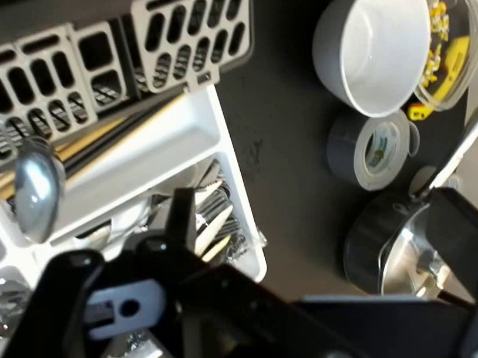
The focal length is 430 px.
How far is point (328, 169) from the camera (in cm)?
62.3
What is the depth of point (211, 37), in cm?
29.7
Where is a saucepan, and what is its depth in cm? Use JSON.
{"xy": [364, 255], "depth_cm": 67.5}
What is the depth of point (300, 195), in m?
0.60
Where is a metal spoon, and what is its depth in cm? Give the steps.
Pixel: (39, 186)
Endpoints: (36, 242), (41, 138)
Span in pixels = √((41 - 36)² + (242 - 138)²) = 104 px
Physical span ≈ 5.9 cm
Distance = focal length × physical span / span in pixels = 430 × 5.9 / 104 = 24.4 cm
